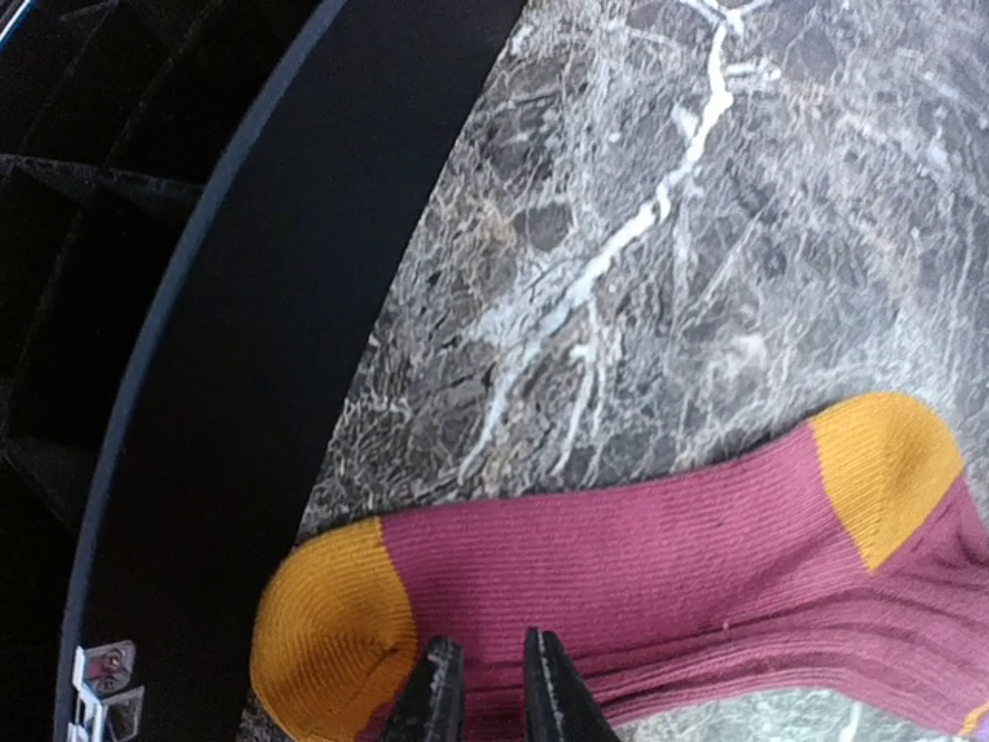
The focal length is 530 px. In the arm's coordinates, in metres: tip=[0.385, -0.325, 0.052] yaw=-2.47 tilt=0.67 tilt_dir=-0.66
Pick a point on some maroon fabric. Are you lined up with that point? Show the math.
Maroon fabric: at (649, 541)
Going straight down, the gripper lands at: (516, 620)
Gap right in the picture ≈ 0.034 m
Gap up in the picture ≈ 0.018 m
Picture right, in the arm's axes = (cos(yaw), sin(yaw)) = (cos(-2.47), sin(-2.47)) = (-0.783, -0.622)
Picture up, in the arm's axes = (-sin(yaw), cos(yaw)) = (0.622, -0.783)
Move = gap right × picture right + gap up × picture up = 0.034 × (-0.783, -0.622) + 0.018 × (0.622, -0.783) = (-0.015, -0.035) m
New position = tip + move = (0.385, -0.325) + (-0.015, -0.035) = (0.370, -0.360) m
Distance to move = √((-0.015)² + (-0.035)²) = 0.038 m
Lined up (within 0.02 m)? 0.038 ≥ 0.02, so no
